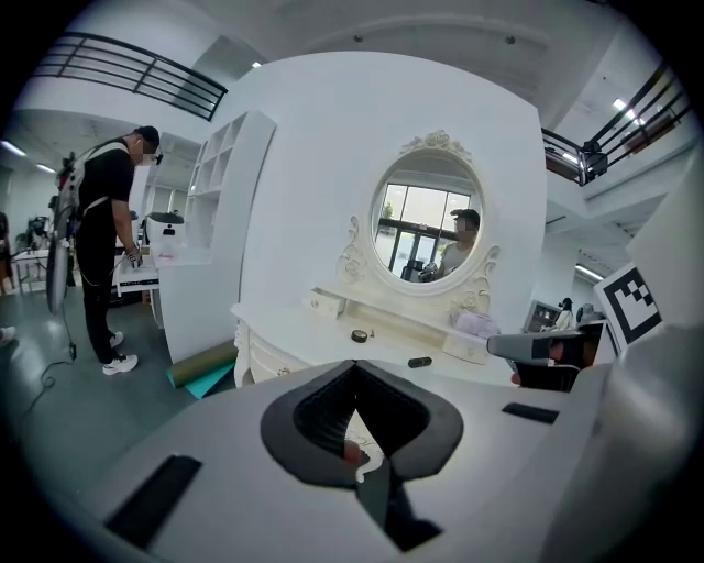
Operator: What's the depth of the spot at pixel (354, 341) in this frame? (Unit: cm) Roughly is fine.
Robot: 48cm.
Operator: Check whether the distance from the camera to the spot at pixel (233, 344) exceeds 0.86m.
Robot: Yep.
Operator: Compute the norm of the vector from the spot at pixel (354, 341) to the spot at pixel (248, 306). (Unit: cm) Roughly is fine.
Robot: 39cm.
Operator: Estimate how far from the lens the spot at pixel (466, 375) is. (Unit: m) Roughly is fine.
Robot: 0.38m.
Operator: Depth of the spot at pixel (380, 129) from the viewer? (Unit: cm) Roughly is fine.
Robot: 64cm.
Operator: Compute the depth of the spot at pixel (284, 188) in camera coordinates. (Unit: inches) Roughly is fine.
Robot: 37in.
